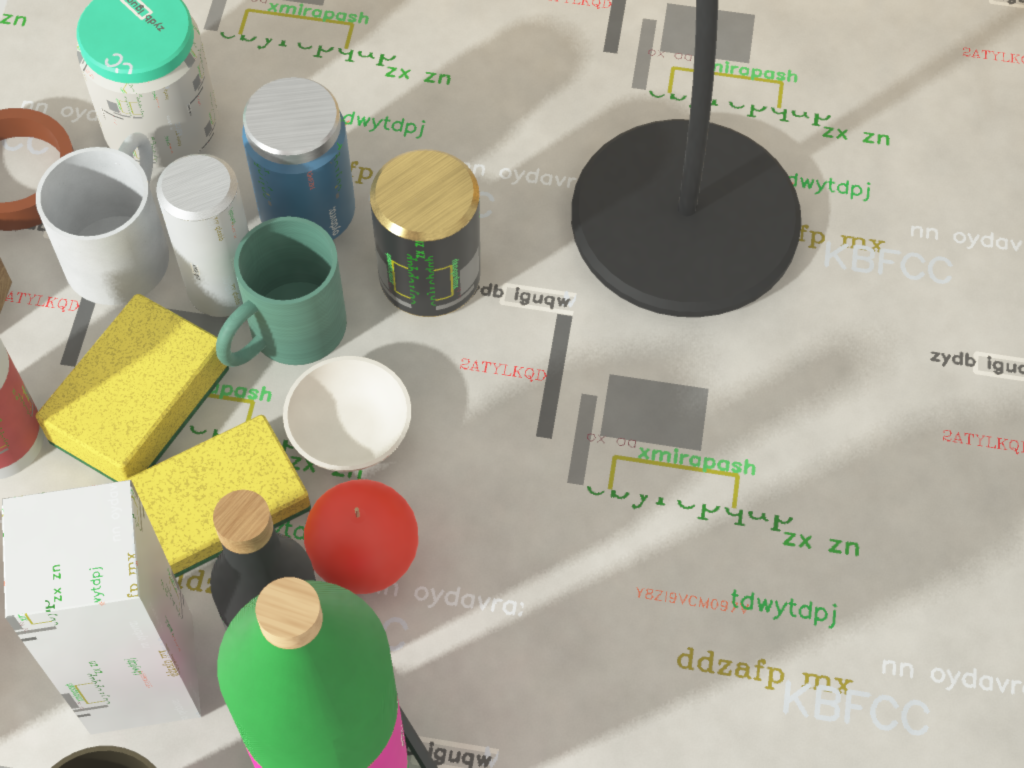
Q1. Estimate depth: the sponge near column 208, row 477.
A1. 115 cm

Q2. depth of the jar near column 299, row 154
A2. 116 cm

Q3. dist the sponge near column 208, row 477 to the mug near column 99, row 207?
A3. 24 cm

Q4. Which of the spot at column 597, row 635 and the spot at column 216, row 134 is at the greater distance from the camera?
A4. the spot at column 216, row 134

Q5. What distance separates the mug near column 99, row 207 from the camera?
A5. 126 cm

